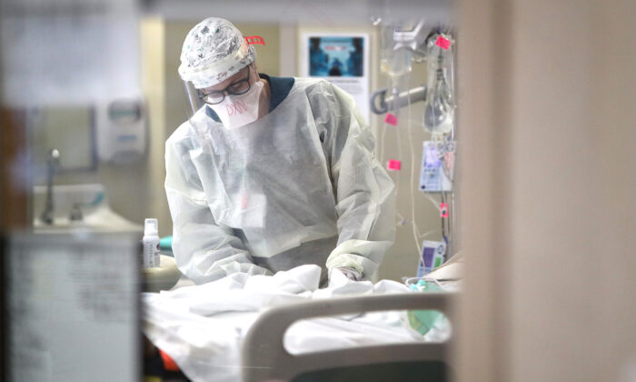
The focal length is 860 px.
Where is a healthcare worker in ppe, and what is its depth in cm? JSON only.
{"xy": [271, 170], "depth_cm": 289.6}
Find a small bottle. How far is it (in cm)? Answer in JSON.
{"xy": [151, 244], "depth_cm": 254.2}
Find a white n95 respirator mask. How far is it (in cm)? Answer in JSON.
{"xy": [239, 107], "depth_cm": 288.9}
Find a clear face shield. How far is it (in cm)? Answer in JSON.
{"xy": [220, 91], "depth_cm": 286.2}
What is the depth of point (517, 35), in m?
2.17
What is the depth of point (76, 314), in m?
2.37
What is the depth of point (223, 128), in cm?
287.5
